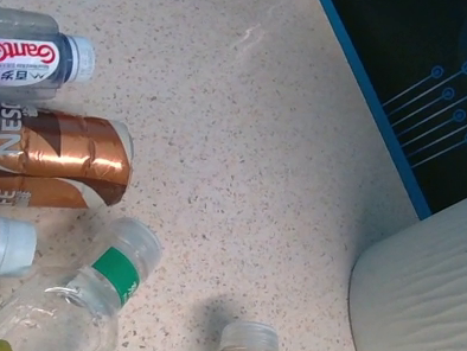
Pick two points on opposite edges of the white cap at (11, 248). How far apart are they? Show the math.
Real size ≈ 2.8 cm
Edge pixels: (5, 275), (18, 221)
Apparent size = √((18 - 5)² + (275 - 221)²) = 56 px
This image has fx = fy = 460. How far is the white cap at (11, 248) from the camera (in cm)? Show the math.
Distance from the camera = focal length · real size / apparent size = 460 · 2.8 / 56 = 23.0 cm
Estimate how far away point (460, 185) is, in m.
0.67
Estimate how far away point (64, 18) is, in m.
0.37
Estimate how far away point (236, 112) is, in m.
0.47
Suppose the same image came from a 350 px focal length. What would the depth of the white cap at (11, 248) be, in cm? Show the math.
Distance from the camera = focal length · real size / apparent size = 350 · 2.8 / 56 = 17.5 cm
